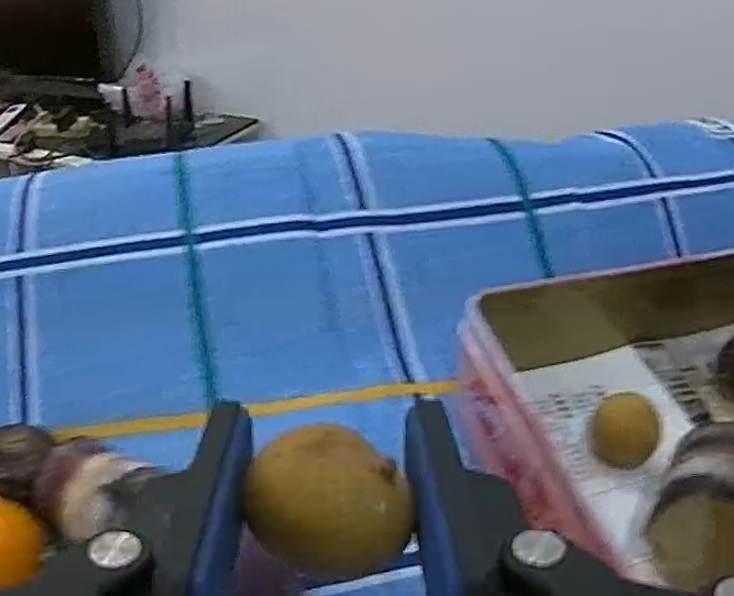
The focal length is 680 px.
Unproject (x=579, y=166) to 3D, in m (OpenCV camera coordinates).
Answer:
(0.108, -0.065, 0.325)

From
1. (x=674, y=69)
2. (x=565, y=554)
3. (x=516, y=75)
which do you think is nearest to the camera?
(x=565, y=554)

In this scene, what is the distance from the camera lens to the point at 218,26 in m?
1.487

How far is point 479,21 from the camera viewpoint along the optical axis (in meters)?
1.233

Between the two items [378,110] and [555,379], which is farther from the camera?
[378,110]

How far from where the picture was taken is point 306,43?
1.417 metres

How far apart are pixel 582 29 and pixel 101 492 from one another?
1.222 meters

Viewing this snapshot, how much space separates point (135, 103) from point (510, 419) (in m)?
1.481

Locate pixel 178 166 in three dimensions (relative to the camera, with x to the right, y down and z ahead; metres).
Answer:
(-0.089, -0.062, 0.307)

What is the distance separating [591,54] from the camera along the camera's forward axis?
1170 mm

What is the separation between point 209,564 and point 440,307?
8.71 inches

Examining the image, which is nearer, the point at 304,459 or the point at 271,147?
the point at 304,459

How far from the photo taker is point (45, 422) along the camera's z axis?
0.243m

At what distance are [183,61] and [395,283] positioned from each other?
149.5 centimetres

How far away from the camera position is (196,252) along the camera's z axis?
0.285 metres

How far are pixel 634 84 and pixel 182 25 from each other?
1.073 m

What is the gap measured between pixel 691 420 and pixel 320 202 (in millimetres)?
187

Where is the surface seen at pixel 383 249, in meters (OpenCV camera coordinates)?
(0.007, -0.022, 0.298)

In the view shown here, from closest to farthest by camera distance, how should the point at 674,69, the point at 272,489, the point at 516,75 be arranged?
1. the point at 272,489
2. the point at 674,69
3. the point at 516,75

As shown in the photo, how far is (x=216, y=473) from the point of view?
95 millimetres

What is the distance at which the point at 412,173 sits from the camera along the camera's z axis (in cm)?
31.4

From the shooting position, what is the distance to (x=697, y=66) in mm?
1087

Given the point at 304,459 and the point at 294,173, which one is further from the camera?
the point at 294,173
